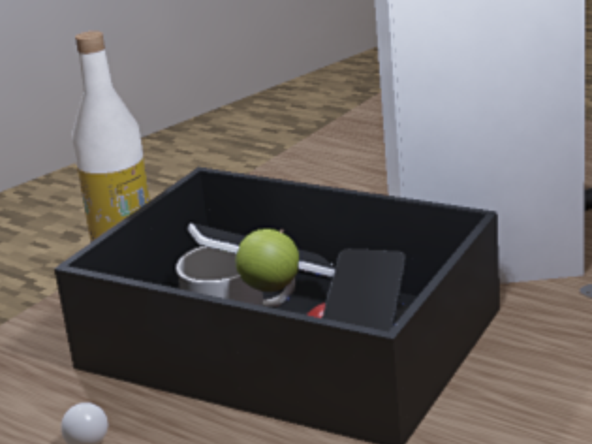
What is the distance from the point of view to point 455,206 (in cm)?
125.0

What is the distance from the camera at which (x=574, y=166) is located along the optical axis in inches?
49.89

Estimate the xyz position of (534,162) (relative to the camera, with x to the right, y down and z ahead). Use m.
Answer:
(0.261, -0.064, 1.265)

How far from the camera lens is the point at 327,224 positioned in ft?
4.39

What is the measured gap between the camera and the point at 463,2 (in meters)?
1.18

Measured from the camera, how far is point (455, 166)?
4.153 ft

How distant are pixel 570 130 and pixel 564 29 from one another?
0.381 feet

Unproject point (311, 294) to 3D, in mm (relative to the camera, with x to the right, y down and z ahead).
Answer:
(18, 82, 1348)

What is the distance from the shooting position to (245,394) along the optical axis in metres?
1.16

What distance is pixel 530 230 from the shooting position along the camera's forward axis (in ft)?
4.27

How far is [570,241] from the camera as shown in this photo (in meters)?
1.31

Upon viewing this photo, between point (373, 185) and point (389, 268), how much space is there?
1.344 feet

